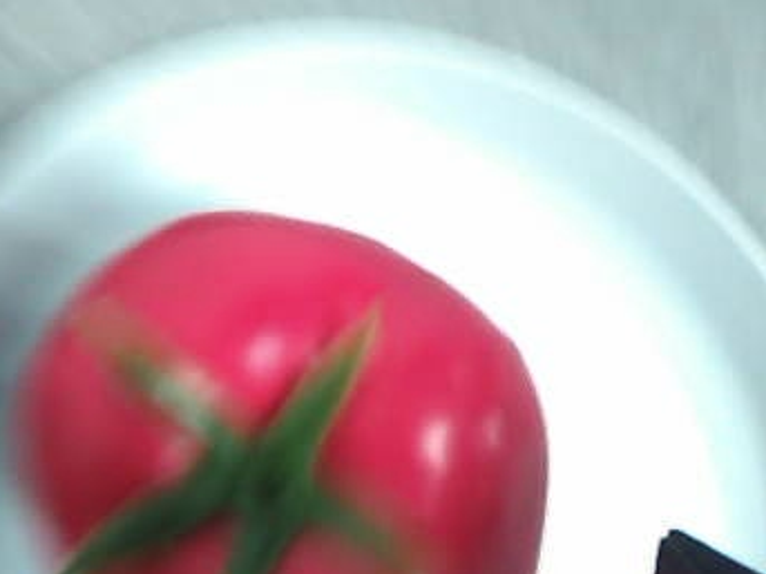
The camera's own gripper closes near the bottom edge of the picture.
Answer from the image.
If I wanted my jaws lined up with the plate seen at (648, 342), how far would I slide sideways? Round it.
About 3 inches right, I think.
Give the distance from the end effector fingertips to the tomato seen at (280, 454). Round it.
Around 1 inch to the tomato seen at (280, 454).
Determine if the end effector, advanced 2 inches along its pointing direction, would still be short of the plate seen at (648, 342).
yes
